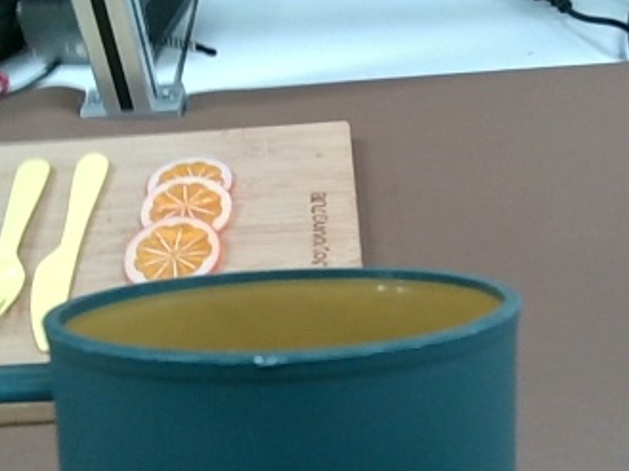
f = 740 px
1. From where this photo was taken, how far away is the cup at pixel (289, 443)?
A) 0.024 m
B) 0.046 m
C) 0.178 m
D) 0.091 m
D)
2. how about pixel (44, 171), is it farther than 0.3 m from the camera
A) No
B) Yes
B)
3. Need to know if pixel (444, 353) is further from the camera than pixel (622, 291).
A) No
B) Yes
A)
